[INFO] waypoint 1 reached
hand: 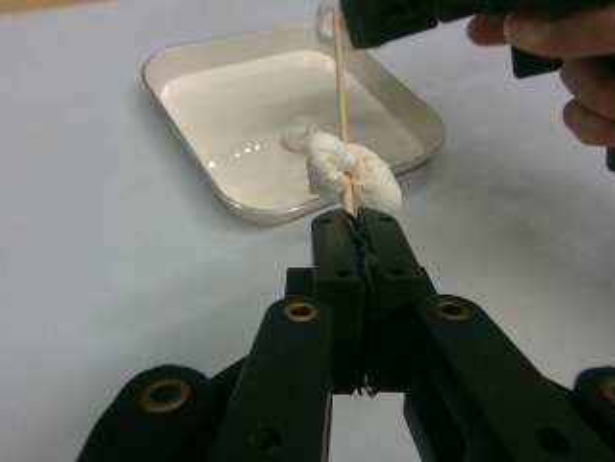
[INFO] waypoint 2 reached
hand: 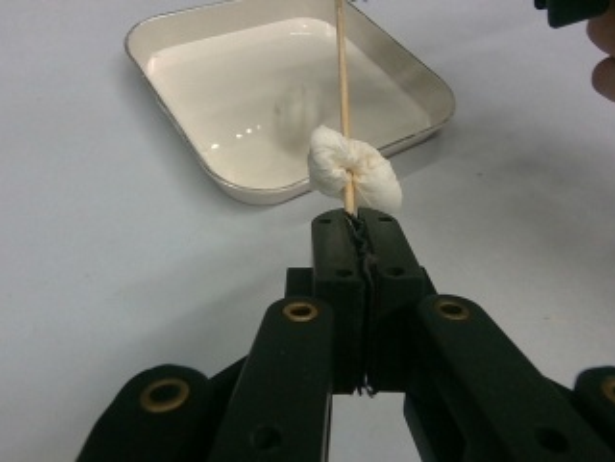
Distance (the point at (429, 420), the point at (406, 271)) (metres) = 0.026
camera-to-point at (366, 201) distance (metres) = 0.137
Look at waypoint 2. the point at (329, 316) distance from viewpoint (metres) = 0.071
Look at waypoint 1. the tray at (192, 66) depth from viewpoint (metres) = 0.278
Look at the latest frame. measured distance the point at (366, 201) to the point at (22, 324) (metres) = 0.137
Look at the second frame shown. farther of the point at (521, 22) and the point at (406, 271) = point at (521, 22)
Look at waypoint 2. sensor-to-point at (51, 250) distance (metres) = 0.176
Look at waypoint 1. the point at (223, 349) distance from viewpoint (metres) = 0.176
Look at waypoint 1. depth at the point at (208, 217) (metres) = 0.216
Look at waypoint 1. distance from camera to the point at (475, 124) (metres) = 0.295
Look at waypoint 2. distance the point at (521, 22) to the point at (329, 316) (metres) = 0.363
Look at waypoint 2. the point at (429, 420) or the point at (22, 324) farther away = point at (22, 324)
